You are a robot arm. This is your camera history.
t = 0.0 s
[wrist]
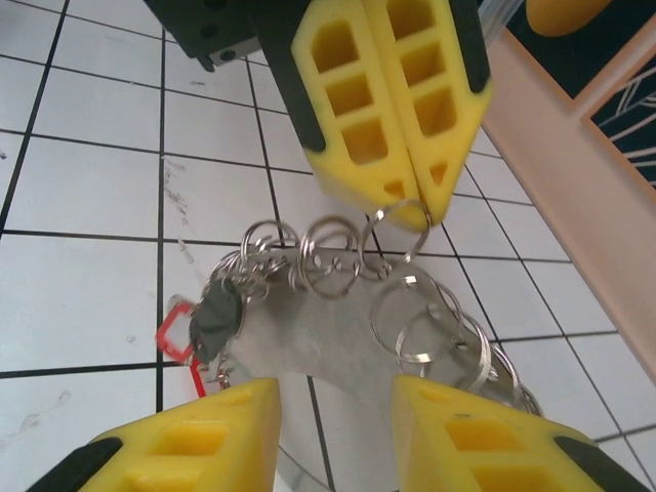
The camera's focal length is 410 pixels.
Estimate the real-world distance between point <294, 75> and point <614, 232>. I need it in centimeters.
~57.3 centimeters
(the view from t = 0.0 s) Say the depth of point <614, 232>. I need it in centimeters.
~52.3 centimeters
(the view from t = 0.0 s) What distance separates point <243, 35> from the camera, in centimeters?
~13.0 centimeters
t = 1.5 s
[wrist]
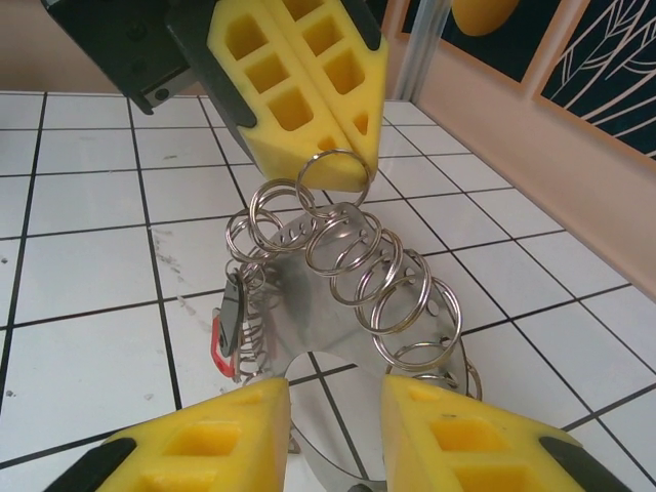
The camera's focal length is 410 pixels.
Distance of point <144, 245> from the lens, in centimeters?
~36.8 centimeters
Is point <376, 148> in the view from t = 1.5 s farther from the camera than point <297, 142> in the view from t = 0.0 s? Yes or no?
no
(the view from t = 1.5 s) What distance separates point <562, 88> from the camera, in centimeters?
~55.7 centimeters
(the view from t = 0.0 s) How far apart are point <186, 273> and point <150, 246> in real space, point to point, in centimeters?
~3.5 centimeters
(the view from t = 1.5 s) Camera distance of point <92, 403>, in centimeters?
~25.5 centimeters
